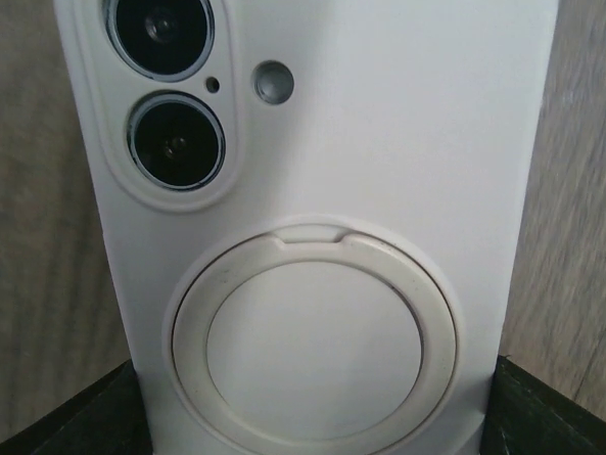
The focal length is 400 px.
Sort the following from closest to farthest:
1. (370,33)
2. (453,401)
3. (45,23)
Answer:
(370,33) < (453,401) < (45,23)

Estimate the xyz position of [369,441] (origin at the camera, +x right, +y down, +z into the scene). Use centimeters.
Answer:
(1.5, 4.8, 8.8)

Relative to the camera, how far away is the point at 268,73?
0.067 metres

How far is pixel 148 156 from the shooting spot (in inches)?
2.77

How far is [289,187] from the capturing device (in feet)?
0.237

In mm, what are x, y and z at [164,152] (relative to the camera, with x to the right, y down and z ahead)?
(-24, -13, 70)

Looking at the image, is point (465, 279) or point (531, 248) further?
point (531, 248)

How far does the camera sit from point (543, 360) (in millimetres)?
139

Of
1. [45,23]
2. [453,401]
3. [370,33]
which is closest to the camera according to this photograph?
[370,33]

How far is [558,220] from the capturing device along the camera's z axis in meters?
0.132

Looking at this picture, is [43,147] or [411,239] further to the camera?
[43,147]

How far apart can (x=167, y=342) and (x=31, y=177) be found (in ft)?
0.306

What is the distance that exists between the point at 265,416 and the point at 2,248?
0.115 metres

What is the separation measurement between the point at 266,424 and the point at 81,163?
0.104m

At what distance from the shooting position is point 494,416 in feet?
0.290

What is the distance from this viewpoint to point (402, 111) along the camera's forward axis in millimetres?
68

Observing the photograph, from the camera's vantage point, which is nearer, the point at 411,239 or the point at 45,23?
the point at 411,239

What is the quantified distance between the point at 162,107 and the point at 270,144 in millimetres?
19

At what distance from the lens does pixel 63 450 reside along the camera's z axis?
6.6 centimetres

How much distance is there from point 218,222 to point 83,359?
10.7cm

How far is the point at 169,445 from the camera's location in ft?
0.300

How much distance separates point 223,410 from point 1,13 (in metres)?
0.139

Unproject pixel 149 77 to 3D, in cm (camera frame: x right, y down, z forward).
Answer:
(-2.5, -2.5, 6.6)
